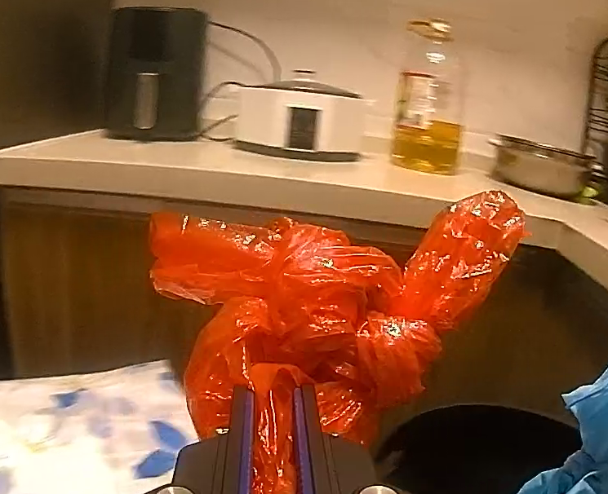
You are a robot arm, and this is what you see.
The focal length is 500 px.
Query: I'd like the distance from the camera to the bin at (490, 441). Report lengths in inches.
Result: 14.0 inches
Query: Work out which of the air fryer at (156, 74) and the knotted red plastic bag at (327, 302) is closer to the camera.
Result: The knotted red plastic bag
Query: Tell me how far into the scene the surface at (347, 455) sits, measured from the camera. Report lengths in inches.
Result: 3.5 inches
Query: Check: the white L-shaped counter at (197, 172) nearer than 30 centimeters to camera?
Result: No
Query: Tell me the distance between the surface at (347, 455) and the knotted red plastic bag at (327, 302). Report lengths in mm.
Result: 48 millimeters
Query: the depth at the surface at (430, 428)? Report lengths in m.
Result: 0.342 meters
